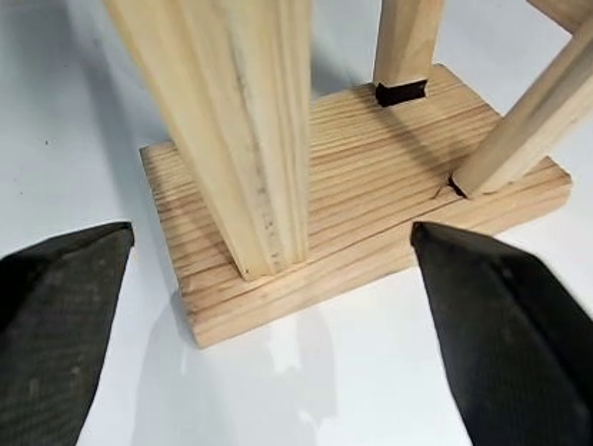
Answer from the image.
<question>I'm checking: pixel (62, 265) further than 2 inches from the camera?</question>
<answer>yes</answer>
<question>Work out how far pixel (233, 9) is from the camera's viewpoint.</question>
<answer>3.3 inches</answer>
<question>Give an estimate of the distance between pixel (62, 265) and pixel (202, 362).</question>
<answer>6.2 inches</answer>
